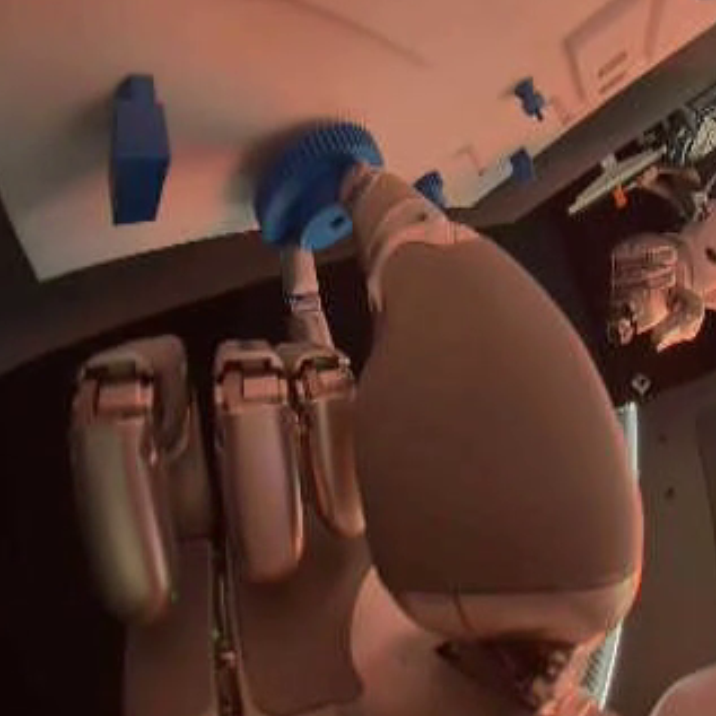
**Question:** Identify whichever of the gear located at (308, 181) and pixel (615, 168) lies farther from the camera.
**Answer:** pixel (615, 168)

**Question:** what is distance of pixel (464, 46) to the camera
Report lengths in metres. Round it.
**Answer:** 0.09 metres

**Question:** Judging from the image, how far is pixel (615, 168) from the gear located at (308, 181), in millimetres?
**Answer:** 1642 millimetres

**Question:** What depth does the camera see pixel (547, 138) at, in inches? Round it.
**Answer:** 9 inches

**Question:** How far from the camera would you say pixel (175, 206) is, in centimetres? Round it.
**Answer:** 11 centimetres

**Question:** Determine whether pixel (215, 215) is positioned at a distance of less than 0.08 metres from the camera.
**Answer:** no

